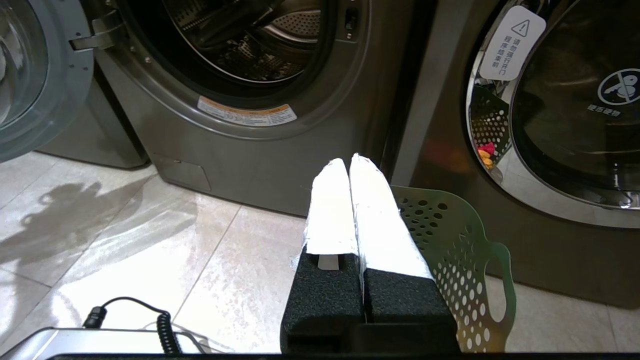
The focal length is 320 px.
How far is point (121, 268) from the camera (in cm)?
86.5
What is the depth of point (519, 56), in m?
0.439
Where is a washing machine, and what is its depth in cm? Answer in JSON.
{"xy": [521, 141], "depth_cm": 53.3}
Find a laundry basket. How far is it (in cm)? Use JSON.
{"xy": [441, 218], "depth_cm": 67.7}
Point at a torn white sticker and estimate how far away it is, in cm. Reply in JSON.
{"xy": [521, 28], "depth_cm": 41.8}
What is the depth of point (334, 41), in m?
0.588
